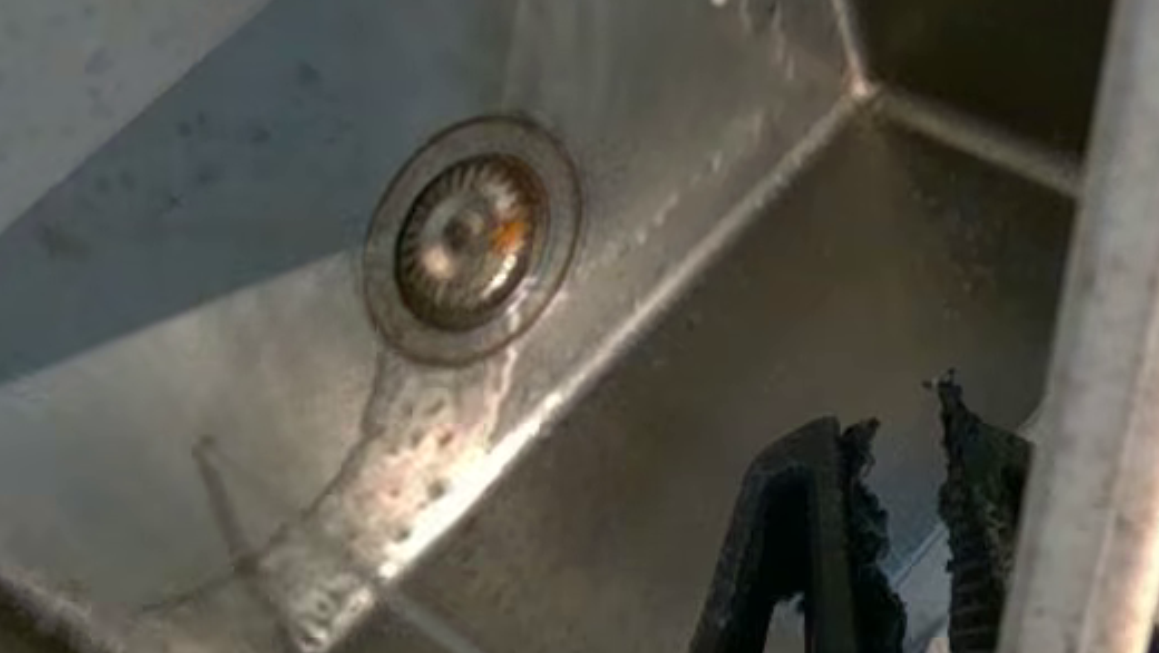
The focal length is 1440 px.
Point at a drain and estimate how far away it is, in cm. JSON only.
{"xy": [475, 219], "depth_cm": 63.3}
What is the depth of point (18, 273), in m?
0.490
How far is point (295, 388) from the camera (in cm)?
60.4
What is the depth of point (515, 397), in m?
0.696
